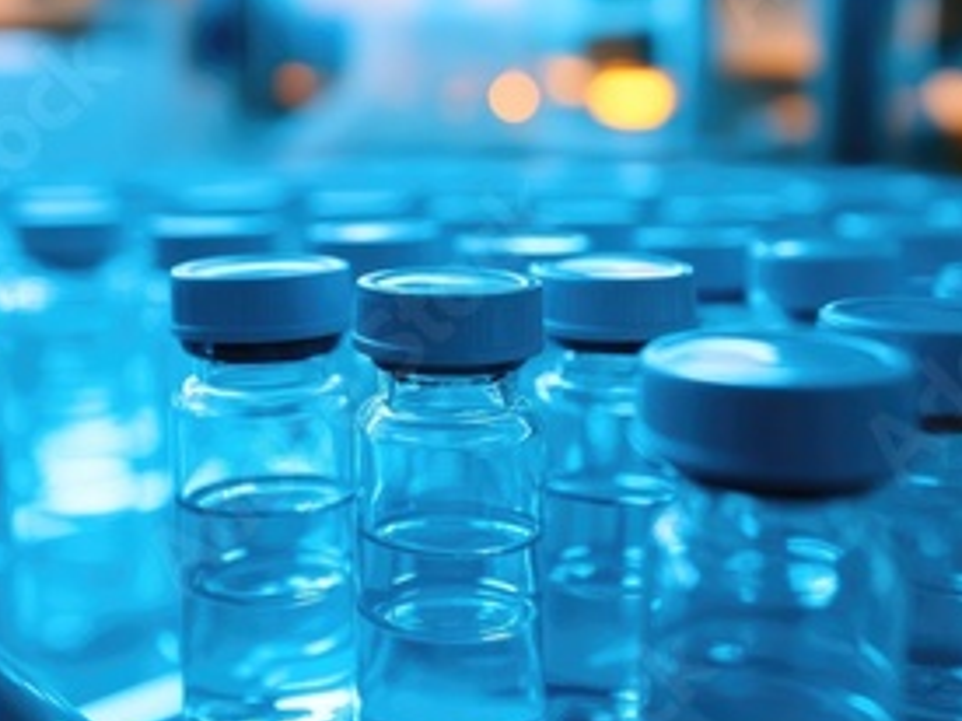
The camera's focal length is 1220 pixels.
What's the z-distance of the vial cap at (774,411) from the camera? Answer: 6.7 cm.
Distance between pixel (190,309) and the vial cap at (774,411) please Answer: 4.7 cm.
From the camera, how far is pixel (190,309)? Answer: 9.5 cm.
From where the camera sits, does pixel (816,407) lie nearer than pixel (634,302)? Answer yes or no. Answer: Yes.
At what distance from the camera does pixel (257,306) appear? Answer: 9.4 cm.
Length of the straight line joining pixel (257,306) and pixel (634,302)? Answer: 2.9 cm.
